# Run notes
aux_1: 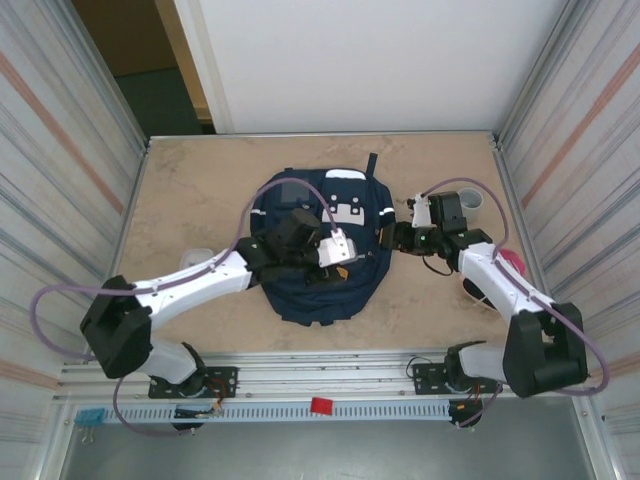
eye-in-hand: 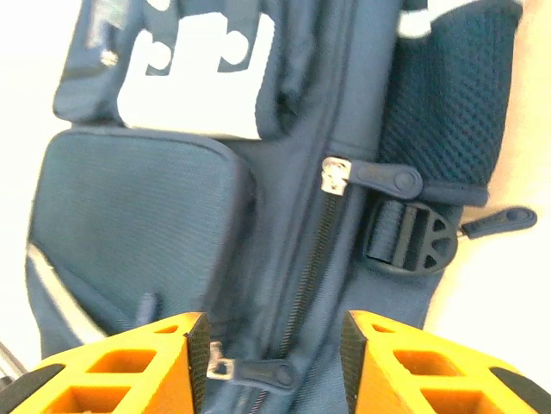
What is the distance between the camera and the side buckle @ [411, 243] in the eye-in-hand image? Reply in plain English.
In camera coordinates, the side buckle @ [411, 243] in the eye-in-hand image has a depth of 138mm.
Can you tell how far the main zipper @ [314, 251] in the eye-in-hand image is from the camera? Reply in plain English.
The depth of the main zipper @ [314, 251] in the eye-in-hand image is 146mm.
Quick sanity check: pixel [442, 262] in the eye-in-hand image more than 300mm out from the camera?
no
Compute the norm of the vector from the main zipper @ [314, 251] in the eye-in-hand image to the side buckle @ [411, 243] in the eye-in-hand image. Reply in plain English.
From the main zipper @ [314, 251] in the eye-in-hand image to the side buckle @ [411, 243] in the eye-in-hand image it is 40mm.
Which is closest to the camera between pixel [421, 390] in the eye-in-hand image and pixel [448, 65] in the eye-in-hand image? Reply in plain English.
Pixel [421, 390] in the eye-in-hand image and pixel [448, 65] in the eye-in-hand image differ in depth, and the closer of them is pixel [421, 390] in the eye-in-hand image.
